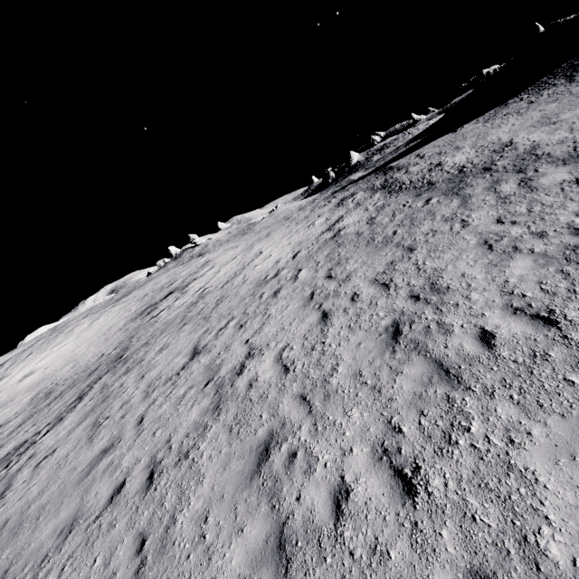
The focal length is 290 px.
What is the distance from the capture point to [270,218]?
4019 cm

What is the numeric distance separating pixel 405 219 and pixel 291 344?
8.15m

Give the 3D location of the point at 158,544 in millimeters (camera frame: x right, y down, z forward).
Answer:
(-2452, 4776, 5430)

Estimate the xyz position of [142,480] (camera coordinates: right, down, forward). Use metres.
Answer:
(-3.55, 4.62, 7.00)

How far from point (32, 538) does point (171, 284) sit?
20.2m

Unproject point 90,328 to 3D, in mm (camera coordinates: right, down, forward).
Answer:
(-15316, 3035, 22328)

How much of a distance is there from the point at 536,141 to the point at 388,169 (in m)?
12.8

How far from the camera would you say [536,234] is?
7.86 m

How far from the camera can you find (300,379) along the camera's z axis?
24.3 feet

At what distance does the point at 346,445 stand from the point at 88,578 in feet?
18.2

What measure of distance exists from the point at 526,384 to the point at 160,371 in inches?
454

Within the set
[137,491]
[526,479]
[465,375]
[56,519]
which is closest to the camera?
[526,479]

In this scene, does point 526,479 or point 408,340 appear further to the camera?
point 408,340

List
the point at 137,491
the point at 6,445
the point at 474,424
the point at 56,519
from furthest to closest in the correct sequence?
1. the point at 6,445
2. the point at 56,519
3. the point at 137,491
4. the point at 474,424

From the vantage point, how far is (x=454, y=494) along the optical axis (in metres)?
4.00

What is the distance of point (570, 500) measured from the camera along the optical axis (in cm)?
344

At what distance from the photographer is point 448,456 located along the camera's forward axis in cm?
442

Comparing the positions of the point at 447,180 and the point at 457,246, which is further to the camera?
the point at 447,180

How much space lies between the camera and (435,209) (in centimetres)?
1236

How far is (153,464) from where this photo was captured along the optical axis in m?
7.30

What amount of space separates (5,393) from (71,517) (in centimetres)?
1574

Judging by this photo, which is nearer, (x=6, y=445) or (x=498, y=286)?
(x=498, y=286)

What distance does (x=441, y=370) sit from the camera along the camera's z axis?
18.8 ft
